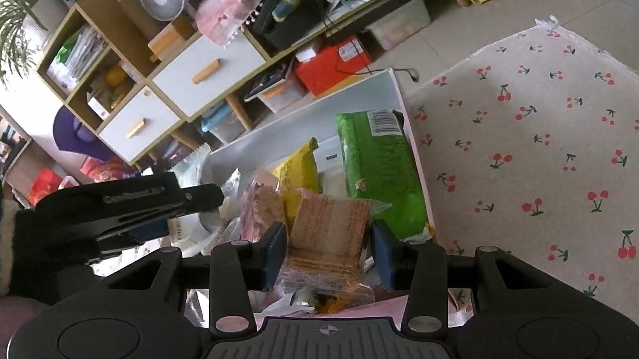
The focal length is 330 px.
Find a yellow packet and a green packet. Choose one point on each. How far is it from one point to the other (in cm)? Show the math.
Yellow packet: at (298, 172), depth ≈ 24.9 cm
Green packet: at (378, 162), depth ≈ 20.3 cm
Difference in the image plane ≈ 5.5 cm
Depth difference = 24.9 − 20.3 = 4.6 cm
Distance = √(difference in the image plane² + depth difference²) = √(5.5² + 4.6²) = 7.2 cm
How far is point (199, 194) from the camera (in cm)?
19.9
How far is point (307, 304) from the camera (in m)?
0.15
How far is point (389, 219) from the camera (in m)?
0.19
